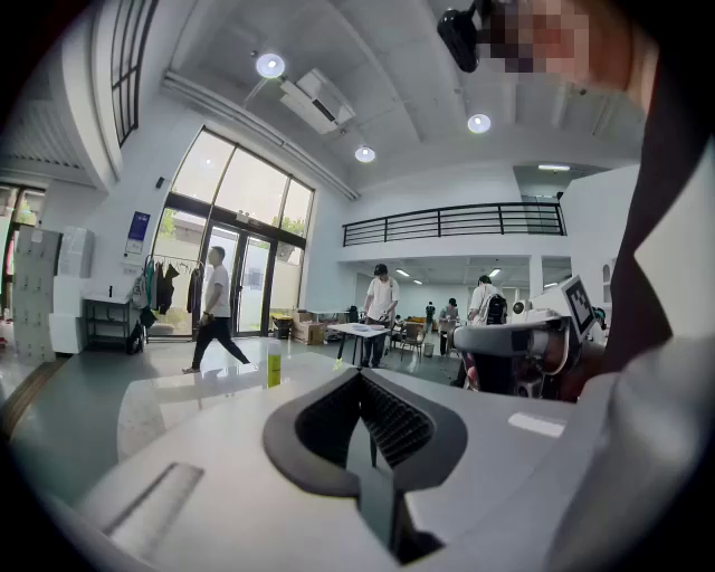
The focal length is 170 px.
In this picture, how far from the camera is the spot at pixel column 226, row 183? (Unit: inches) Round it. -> 108 in
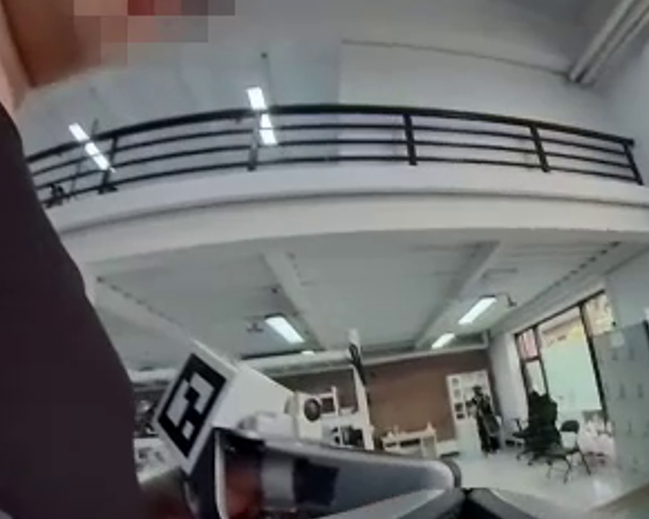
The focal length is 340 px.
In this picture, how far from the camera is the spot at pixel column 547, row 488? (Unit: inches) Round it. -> 105 in
